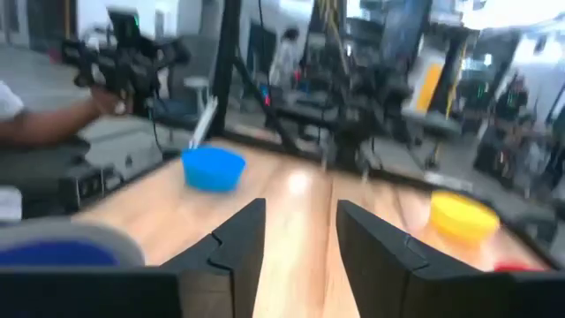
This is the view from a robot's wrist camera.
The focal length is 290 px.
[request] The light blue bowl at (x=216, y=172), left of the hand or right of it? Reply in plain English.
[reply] The light blue bowl at (x=216, y=172) is positioned to the gripper's left.
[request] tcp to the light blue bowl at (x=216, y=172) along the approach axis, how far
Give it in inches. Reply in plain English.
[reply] Counting only the direction the gripper points, the light blue bowl at (x=216, y=172) is ahead of the jaw tips by 14.1 inches.
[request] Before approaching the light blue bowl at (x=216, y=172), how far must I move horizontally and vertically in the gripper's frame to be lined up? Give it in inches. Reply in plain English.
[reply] The alignment correction needed for the light blue bowl at (x=216, y=172) in gripper coordinates is 4.7 inches left and 5.4 inches down.
